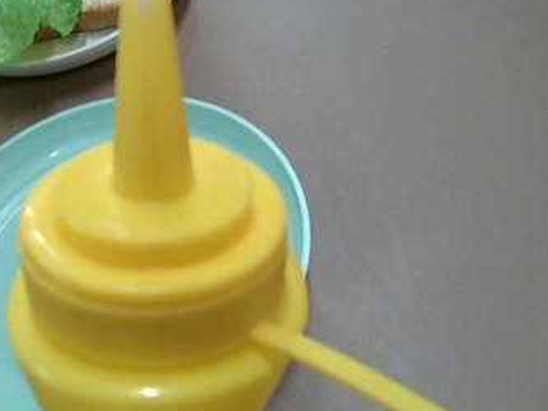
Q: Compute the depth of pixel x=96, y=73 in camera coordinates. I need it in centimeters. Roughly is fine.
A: ~41cm
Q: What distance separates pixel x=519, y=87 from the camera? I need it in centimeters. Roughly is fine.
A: ~37cm
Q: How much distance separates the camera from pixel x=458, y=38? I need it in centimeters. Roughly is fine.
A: ~40cm
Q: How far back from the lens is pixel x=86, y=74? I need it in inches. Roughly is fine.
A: ~16in
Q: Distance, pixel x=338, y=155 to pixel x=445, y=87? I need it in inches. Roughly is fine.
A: ~3in
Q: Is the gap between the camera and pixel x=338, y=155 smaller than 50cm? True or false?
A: true
